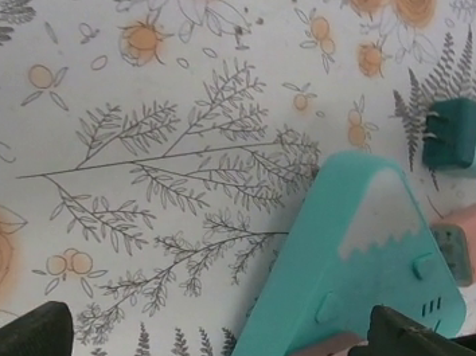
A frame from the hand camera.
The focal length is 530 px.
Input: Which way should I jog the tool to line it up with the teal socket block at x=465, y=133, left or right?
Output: Going by the photo, right.
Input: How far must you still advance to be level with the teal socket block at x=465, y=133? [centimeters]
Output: Roughly 16.8cm.
